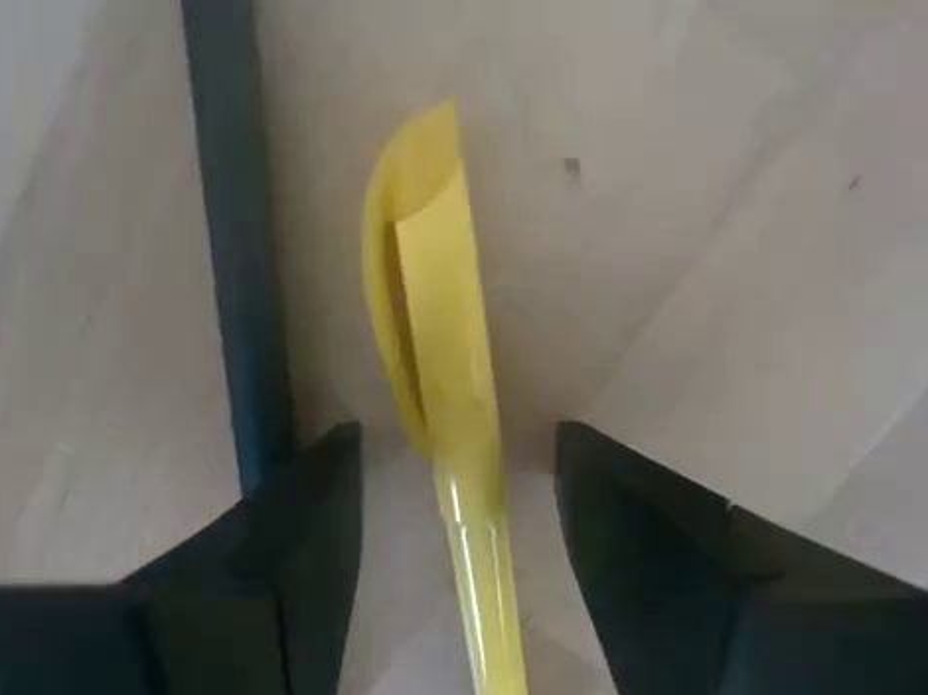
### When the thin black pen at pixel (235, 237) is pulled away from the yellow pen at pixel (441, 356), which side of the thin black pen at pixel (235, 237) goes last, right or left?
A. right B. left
A. right

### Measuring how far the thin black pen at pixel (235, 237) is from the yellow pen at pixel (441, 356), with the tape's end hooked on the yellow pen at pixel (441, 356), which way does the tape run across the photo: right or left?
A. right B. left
B. left

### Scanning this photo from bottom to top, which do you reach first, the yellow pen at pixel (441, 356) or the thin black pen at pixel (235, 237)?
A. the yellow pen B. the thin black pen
A. the yellow pen

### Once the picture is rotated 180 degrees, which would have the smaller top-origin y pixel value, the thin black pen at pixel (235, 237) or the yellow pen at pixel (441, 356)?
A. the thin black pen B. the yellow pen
B. the yellow pen

